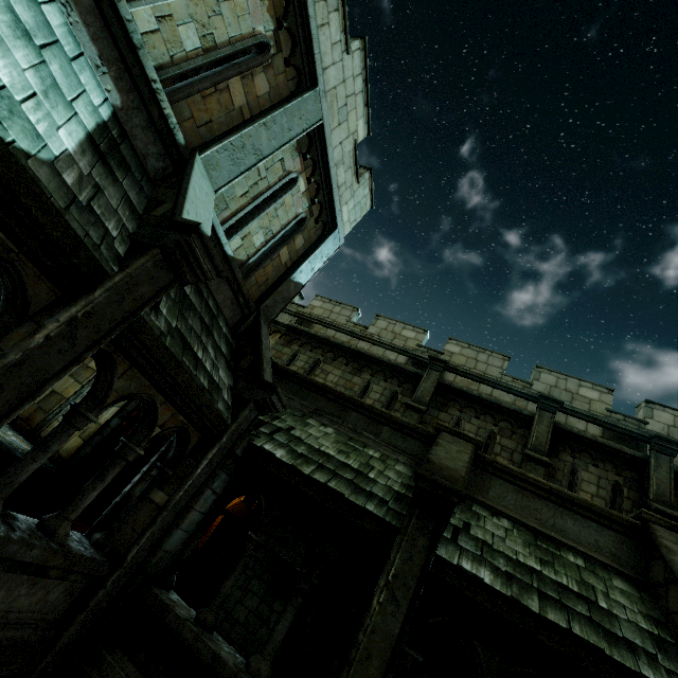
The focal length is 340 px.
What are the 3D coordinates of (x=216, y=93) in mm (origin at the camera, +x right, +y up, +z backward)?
(-1908, 3823, -5285)

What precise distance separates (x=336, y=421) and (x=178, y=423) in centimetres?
342

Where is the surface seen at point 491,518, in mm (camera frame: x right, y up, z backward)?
(2614, -3087, -5828)

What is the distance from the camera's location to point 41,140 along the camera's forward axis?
2.78 meters

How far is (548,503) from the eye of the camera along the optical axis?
6.18 metres

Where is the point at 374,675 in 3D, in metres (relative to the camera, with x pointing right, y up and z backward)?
(0.40, -3.81, -3.84)

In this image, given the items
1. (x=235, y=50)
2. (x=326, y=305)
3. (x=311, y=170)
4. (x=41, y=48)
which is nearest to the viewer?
(x=41, y=48)

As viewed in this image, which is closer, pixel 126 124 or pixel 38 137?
pixel 38 137

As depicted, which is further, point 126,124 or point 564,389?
point 564,389

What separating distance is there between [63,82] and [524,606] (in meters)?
7.76

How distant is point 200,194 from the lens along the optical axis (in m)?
4.72

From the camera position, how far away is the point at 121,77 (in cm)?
413

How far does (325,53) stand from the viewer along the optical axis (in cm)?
675

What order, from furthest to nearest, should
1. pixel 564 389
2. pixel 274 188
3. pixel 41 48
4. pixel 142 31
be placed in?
pixel 564 389, pixel 274 188, pixel 142 31, pixel 41 48

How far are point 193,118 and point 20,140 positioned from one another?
123 inches

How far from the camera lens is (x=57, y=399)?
11.8m

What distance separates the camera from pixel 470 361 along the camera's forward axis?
38.9ft

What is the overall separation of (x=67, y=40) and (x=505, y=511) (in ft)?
28.6

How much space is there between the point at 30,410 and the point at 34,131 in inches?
502

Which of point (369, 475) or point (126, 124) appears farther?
point (369, 475)

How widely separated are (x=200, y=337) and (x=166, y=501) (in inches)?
97.7

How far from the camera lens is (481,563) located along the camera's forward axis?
483 centimetres

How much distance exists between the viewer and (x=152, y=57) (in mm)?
4375
